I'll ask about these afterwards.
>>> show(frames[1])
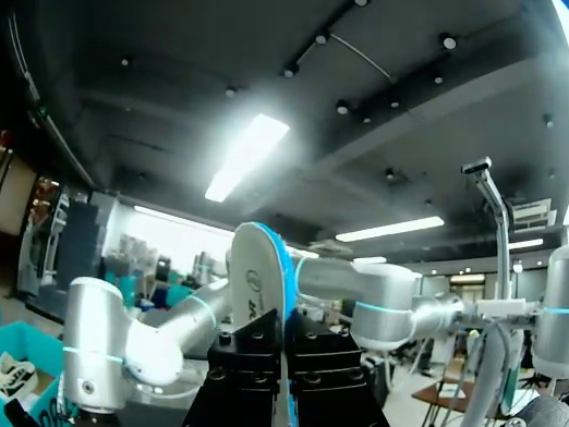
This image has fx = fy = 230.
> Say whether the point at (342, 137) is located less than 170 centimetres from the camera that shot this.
no
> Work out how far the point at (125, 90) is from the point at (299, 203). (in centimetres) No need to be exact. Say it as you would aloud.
three hundred fifty-four centimetres
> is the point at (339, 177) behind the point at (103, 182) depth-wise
no
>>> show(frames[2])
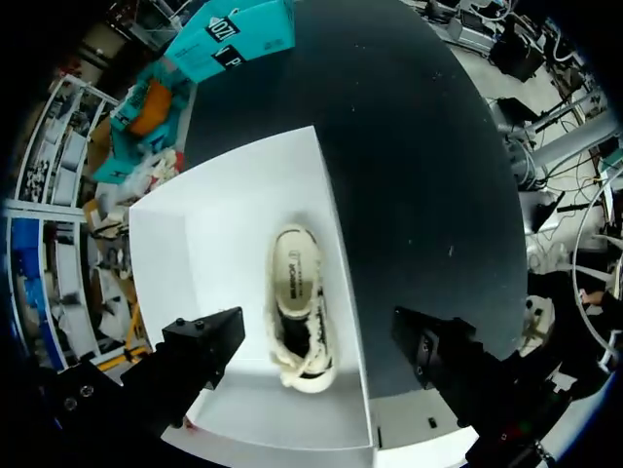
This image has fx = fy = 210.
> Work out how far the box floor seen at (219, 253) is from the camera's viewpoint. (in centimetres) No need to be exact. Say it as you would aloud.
thirty-three centimetres
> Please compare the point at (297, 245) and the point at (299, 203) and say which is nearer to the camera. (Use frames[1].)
the point at (299, 203)
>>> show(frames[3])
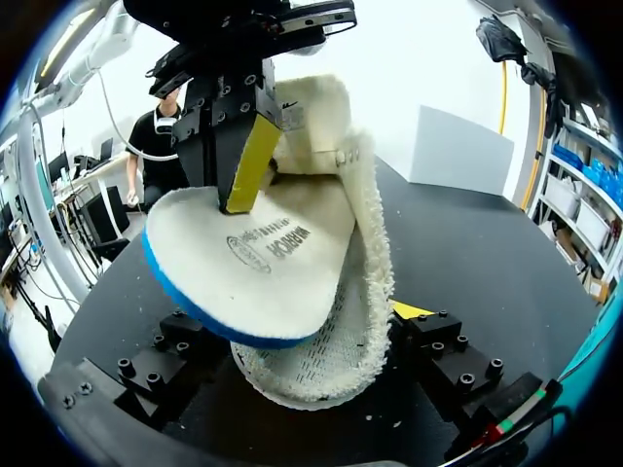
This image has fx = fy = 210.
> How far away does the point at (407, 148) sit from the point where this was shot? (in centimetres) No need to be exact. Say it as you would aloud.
thirty-two centimetres
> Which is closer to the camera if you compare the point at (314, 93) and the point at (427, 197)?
the point at (314, 93)
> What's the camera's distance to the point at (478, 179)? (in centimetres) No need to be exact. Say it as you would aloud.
thirty-two centimetres
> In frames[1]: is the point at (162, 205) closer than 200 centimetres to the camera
no
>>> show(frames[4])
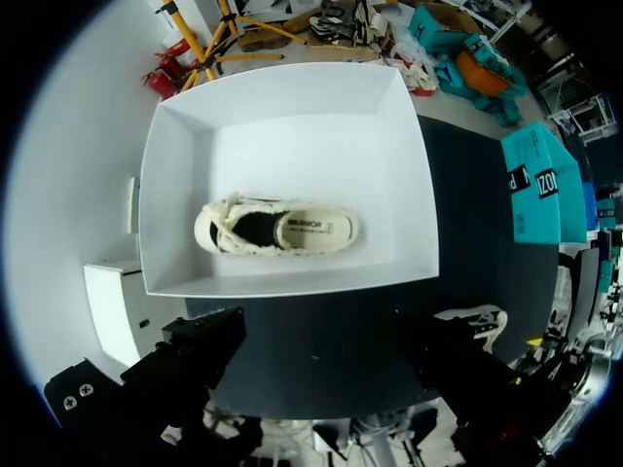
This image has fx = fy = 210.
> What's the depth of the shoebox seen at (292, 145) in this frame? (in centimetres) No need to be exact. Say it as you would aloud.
thirty-four centimetres
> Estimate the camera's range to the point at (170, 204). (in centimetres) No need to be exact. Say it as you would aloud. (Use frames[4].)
twenty-seven centimetres
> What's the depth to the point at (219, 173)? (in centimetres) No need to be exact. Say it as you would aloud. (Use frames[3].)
seven centimetres
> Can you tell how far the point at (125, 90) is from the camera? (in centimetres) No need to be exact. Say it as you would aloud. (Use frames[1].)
two hundred six centimetres
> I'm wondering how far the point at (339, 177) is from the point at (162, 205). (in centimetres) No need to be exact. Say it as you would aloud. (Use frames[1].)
three hundred ninety-three centimetres
